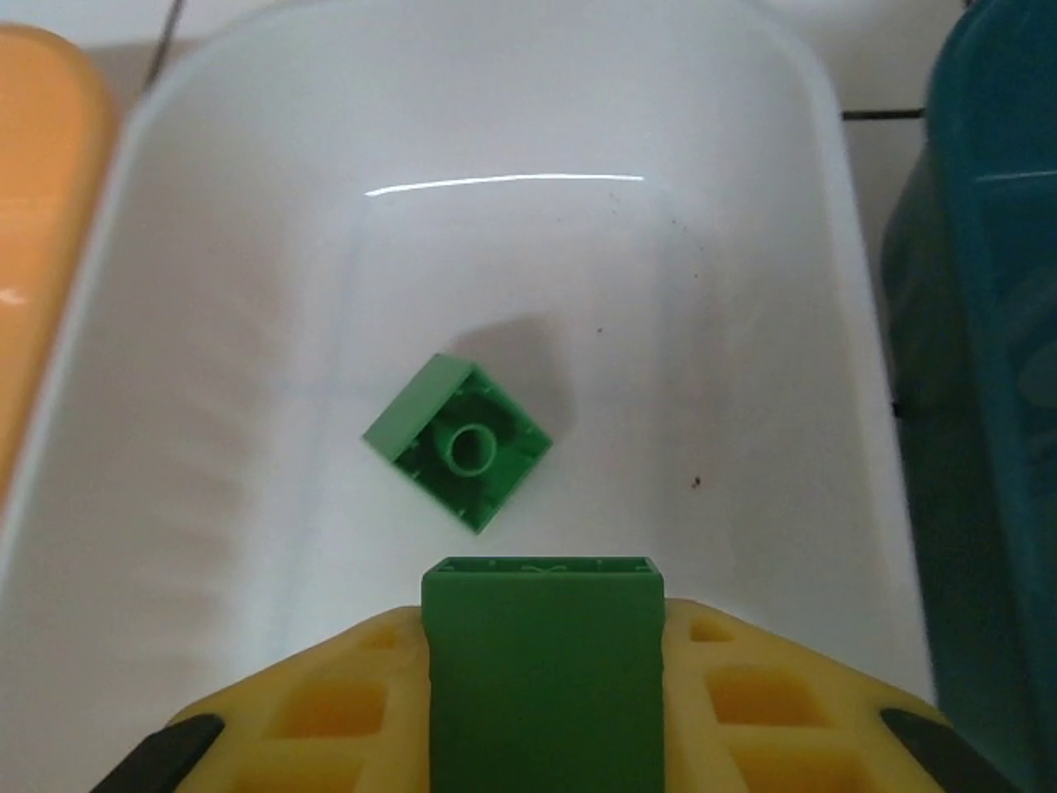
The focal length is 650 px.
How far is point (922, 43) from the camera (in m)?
0.21
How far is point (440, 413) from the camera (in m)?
0.16
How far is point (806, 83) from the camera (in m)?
0.14
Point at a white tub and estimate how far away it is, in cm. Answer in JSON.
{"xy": [200, 331], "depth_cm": 16.5}
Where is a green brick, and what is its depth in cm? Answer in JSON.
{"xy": [544, 663], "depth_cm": 7.9}
